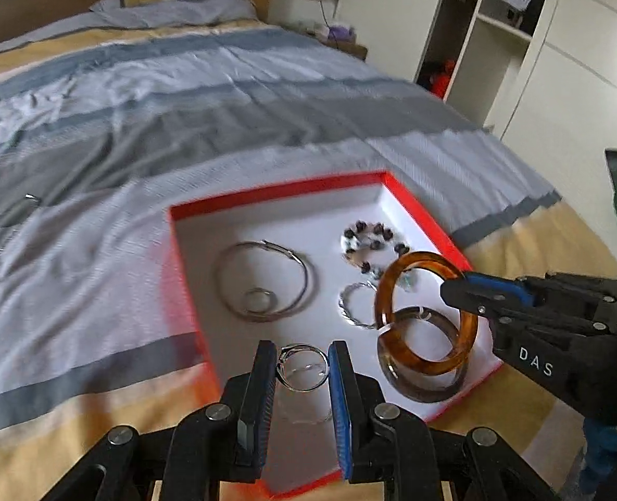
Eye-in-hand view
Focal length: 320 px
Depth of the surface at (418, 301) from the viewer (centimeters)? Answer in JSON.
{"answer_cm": 25}
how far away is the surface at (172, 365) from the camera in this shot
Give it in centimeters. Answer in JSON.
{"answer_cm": 18}
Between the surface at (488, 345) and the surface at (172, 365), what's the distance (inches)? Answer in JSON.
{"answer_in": 9}
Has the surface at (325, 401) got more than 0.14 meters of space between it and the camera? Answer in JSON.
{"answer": true}
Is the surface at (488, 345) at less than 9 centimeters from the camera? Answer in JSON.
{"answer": false}
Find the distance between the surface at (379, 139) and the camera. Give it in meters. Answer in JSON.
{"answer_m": 0.43}
